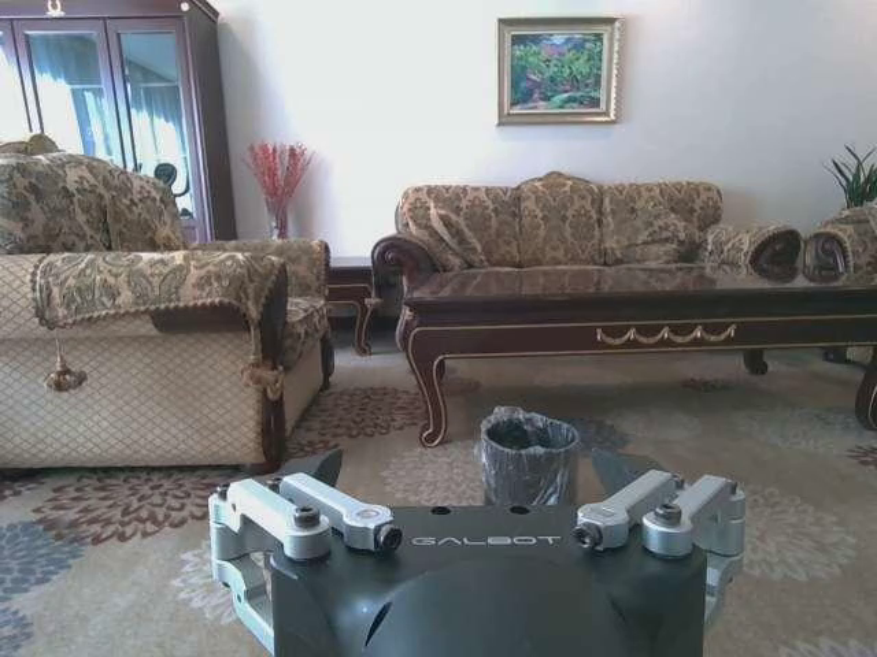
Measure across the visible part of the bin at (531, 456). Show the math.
Real size ≈ 21.4 cm
Edge pixels: (478, 456), (577, 456)
Size in the image = 577 − 478 = 99 px
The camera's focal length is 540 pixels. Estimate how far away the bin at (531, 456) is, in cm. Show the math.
Distance = focal length × real size ÷ size in the image = 540 × 21.4 ÷ 99 = 116.7 cm
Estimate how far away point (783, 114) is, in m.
3.527
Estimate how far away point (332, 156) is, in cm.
356.7
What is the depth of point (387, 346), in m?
3.241
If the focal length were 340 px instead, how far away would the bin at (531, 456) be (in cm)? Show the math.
Distance = focal length × real size ÷ size in the image = 340 × 21.4 ÷ 99 = 73.5 cm
